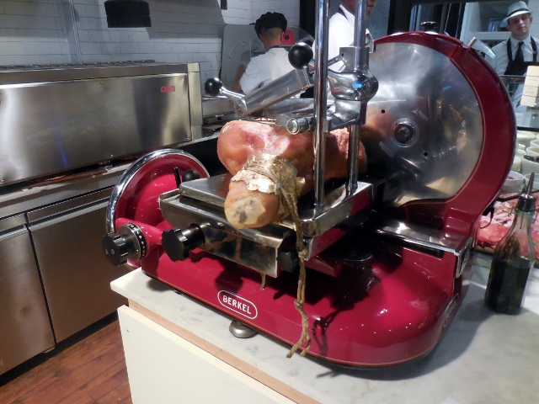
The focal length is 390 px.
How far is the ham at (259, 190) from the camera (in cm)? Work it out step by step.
Edges: (218, 157), (348, 157)
Physical size ≈ 24.0 cm
Size in the image = 348 - 218 = 130 px
Distance from the camera = focal length · physical size / size in the image = 390 · 24.0 / 130 = 72.0 cm
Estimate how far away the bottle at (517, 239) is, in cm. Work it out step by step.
Edges: (534, 173), (499, 312)
Physical size ≈ 24.1 cm
Size in the image = √((534 - 499)² + (312 - 173)²) = 143 px
Distance from the camera = focal length · physical size / size in the image = 390 · 24.1 / 143 = 65.7 cm
